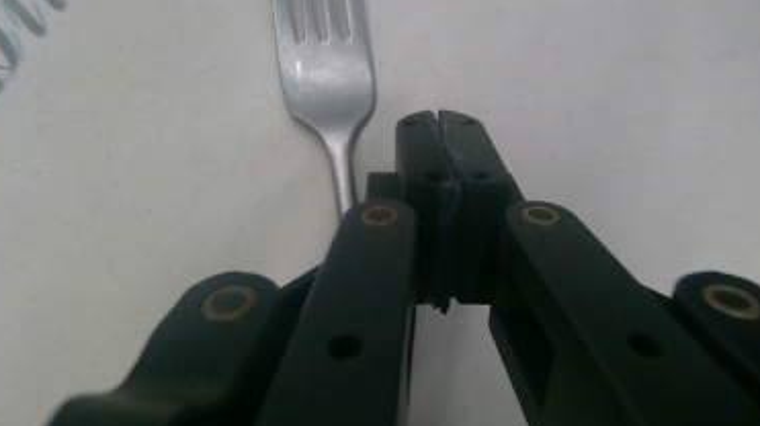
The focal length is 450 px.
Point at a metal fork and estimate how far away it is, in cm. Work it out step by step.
Pixel: (322, 35)
Endpoints: (283, 83), (371, 72)
Apparent size = sqrt((371 - 283)^2 + (83 - 72)^2) = 89 px
Actual size: about 2.4 cm
Distance = focal length * actual size / apparent size = 450 * 2.4 / 89 = 12.1 cm
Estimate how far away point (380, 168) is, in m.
0.121
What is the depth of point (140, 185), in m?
0.111
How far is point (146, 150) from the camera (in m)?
0.112
